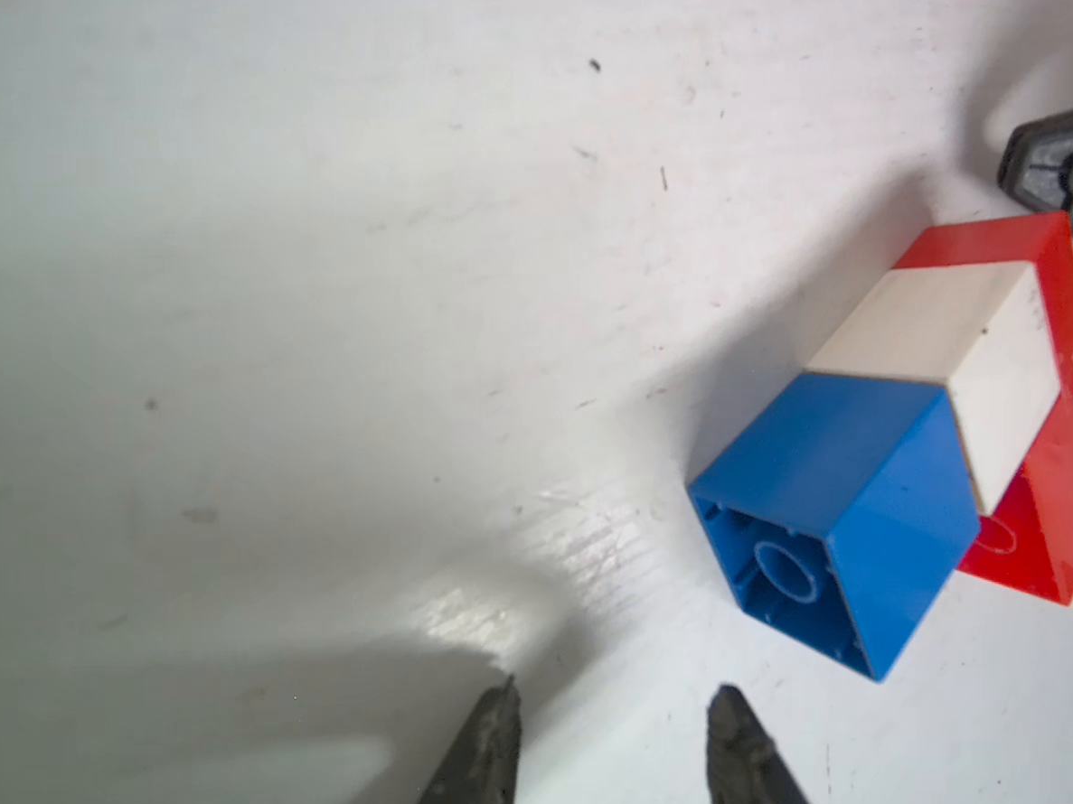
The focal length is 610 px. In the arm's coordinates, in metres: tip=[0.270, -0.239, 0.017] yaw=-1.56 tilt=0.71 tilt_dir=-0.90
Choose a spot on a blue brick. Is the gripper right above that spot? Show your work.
Blue brick: at (833, 500)
Going straight down, the gripper lands at: (574, 679)
Error right in the image ≈ 0.029 m
Error up in the image ≈ 0.032 m
Image right, in the arm's axes = (cos(yaw), sin(yaw)) = (cos(-1.56), sin(-1.56)) = (0.011, -1.000)
Image up, in the arm's axes = (-sin(yaw), cos(yaw)) = (1.000, 0.011)
Move = error right × image right + error up × image up = 0.029 × (0.011, -1.000) + 0.032 × (1.000, 0.011) = (0.032, -0.029) m
New position = tip + move = (0.270, -0.239) + (0.032, -0.029) = (0.302, -0.268) m
Length of the move = √(0.032² + (-0.029)²) = 0.043 m
Lined up (within 0.02 m)? 0.043 ≥ 0.02, so no
